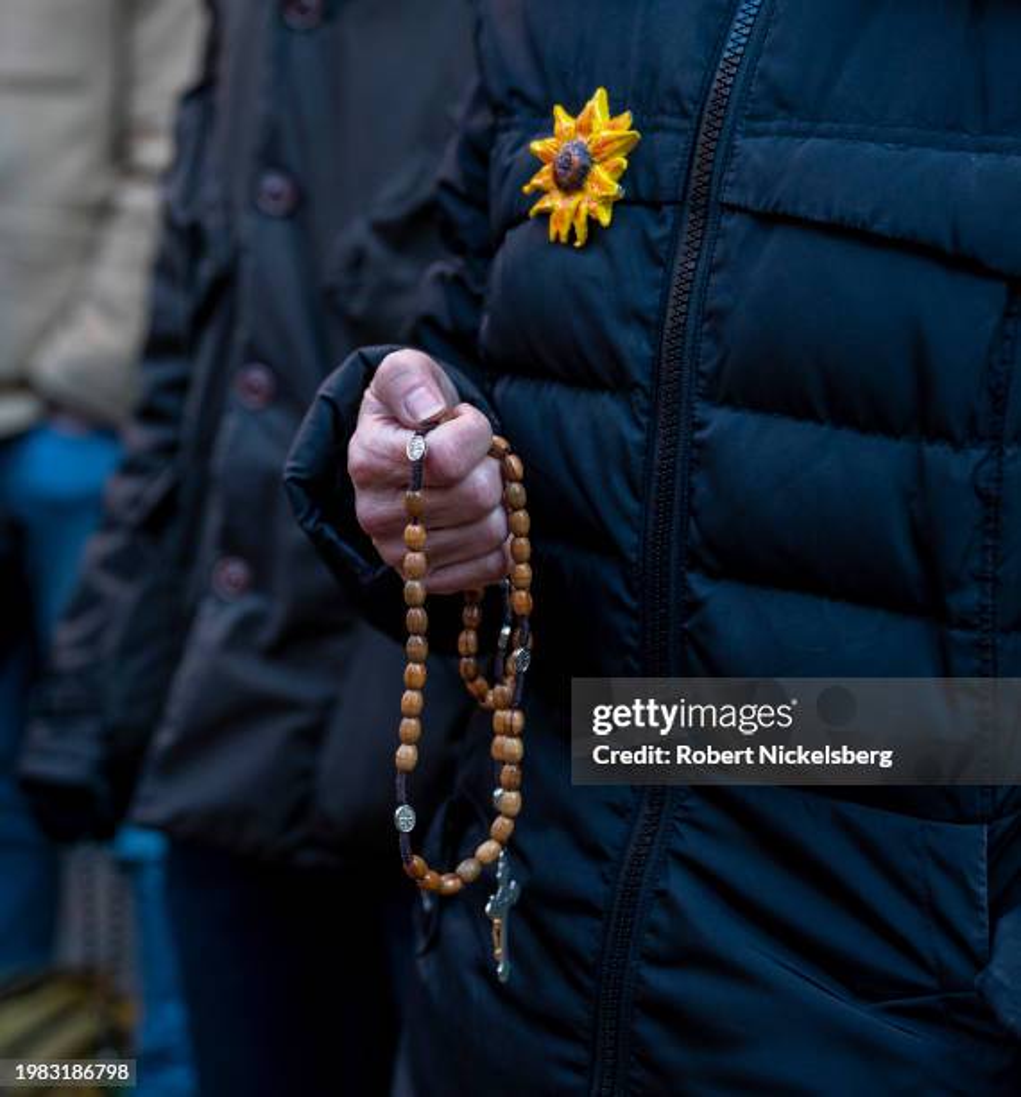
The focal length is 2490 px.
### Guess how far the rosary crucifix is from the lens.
96.0 cm

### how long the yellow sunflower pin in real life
6.1 cm

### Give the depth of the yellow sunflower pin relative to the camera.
94.9 cm

